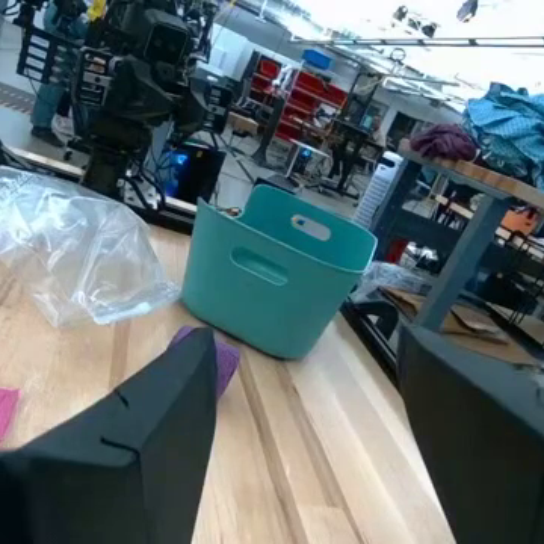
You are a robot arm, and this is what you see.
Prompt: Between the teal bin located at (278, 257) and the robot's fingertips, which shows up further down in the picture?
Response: the robot's fingertips

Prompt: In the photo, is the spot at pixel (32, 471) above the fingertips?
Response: no

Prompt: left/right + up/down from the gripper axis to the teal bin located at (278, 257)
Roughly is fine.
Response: right 1 cm and down 10 cm

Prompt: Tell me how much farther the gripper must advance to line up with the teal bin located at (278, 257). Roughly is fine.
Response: 37 cm

